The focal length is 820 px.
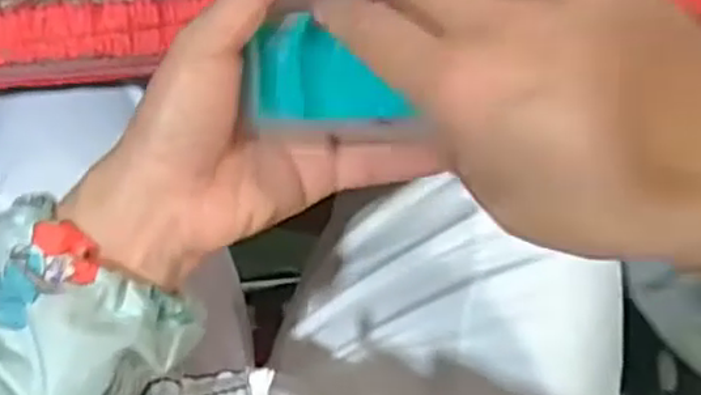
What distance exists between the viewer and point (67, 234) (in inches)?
11.53

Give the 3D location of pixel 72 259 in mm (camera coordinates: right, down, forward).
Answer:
(-101, 23, 289)

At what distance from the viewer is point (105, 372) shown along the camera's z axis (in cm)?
28.7

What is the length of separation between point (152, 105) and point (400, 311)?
0.830 feet

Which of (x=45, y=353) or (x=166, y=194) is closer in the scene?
(x=45, y=353)

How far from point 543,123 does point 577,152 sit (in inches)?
0.46

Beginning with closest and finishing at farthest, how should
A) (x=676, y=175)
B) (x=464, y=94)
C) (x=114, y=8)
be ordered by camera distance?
(x=676, y=175) → (x=464, y=94) → (x=114, y=8)

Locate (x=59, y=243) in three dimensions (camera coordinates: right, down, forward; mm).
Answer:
(-107, 18, 291)

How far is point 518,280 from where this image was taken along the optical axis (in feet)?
1.67

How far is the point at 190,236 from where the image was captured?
312mm

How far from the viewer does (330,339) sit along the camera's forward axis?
1.682 ft

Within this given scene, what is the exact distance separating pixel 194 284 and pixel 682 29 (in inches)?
13.45

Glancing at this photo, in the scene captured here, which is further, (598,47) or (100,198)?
(100,198)

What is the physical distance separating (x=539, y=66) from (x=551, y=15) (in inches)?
0.67

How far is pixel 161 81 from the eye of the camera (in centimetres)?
29.7

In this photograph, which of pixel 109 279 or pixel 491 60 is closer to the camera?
pixel 491 60

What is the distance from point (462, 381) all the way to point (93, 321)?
26.2cm

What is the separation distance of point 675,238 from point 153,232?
0.555 ft

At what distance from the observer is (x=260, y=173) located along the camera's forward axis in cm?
33.1

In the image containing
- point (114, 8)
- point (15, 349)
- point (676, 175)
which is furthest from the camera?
point (114, 8)

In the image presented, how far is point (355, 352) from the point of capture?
1.639 feet

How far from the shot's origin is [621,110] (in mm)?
233

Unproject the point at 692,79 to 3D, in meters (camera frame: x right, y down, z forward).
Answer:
(0.084, -0.031, 0.232)
